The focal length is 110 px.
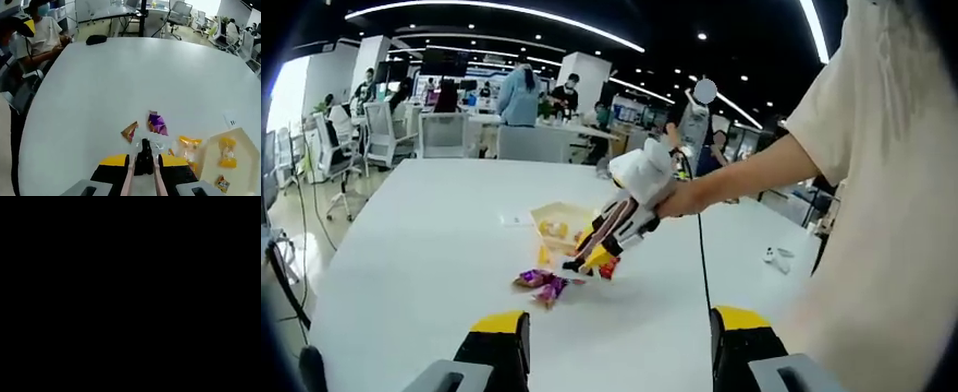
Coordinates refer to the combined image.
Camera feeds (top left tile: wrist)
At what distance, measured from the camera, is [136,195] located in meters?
0.145

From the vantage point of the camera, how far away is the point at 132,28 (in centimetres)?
269.2

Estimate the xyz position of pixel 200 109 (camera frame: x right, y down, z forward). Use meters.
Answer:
(0.179, 0.030, 0.254)

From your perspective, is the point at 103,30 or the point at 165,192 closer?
the point at 165,192

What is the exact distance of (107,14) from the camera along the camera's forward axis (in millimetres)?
529

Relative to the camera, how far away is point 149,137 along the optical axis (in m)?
0.155

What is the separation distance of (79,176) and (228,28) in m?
3.501

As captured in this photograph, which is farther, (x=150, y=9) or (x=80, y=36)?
(x=80, y=36)

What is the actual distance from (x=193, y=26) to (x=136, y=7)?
4.186 m

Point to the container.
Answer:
(243, 175)

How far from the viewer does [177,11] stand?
1933 millimetres

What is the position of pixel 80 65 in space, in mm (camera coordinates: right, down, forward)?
(-175, -111, 363)

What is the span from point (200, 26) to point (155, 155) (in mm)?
4411

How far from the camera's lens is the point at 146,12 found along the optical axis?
0.624 meters

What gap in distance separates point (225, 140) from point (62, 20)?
3285mm

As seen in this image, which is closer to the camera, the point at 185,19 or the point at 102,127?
the point at 102,127

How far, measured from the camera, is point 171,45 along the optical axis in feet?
1.547

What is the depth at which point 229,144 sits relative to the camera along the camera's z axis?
6.75 inches
